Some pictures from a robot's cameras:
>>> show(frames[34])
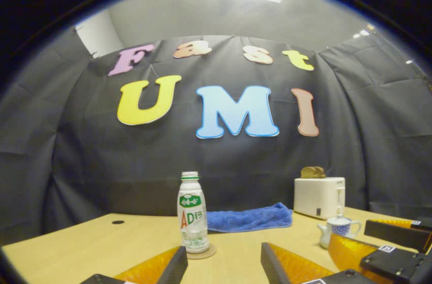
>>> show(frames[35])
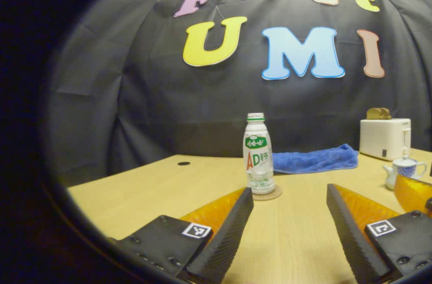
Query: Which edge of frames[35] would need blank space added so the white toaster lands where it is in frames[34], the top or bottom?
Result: top
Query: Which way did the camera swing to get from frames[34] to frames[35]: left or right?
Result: left
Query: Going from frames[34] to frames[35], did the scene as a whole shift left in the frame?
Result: no
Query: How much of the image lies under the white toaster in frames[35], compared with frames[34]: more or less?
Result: more
